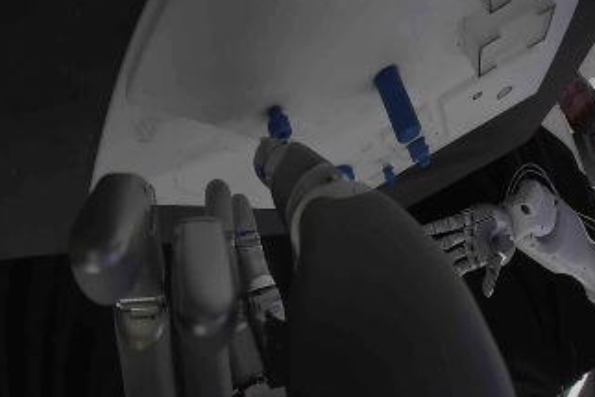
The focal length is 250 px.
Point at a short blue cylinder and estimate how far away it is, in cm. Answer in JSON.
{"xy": [388, 82], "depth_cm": 13.3}
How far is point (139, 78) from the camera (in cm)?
7.8
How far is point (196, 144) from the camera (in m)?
0.150
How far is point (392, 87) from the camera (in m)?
0.132
